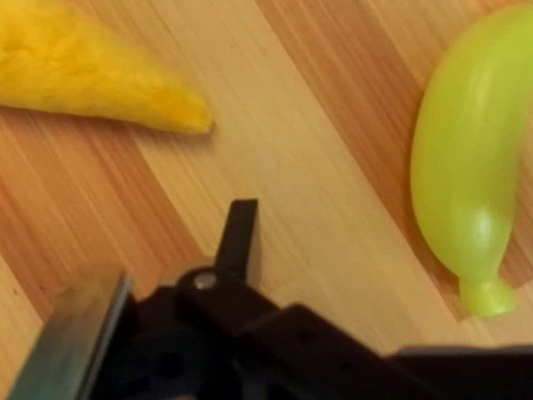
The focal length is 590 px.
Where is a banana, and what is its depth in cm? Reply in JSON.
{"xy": [477, 137], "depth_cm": 19.3}
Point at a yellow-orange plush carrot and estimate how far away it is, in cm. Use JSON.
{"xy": [27, 41], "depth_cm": 18.2}
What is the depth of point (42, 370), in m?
0.089
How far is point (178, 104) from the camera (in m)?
0.198
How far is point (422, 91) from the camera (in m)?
0.217
